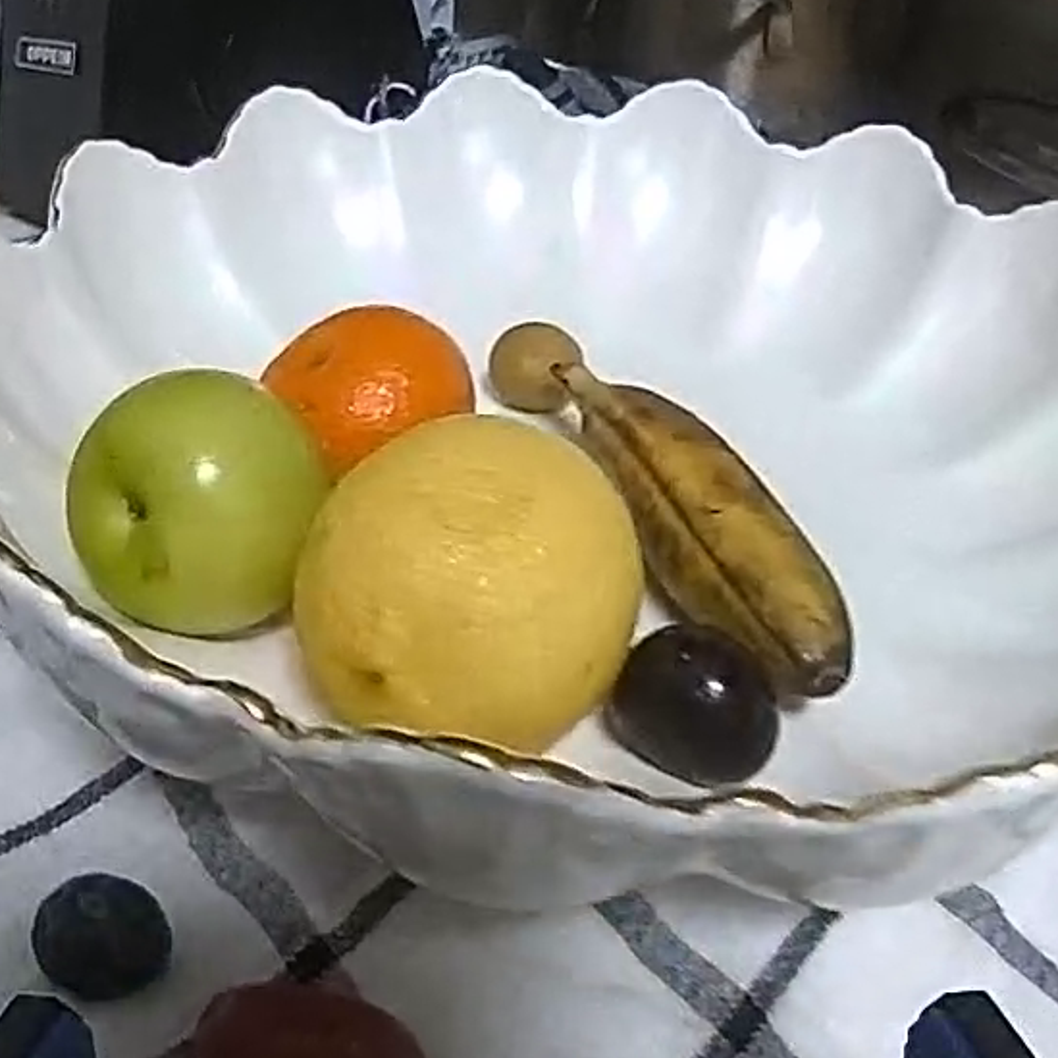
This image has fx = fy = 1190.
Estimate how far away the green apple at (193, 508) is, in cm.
20.6
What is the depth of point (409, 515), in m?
0.173
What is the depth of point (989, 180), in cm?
43.5
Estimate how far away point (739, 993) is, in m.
0.180
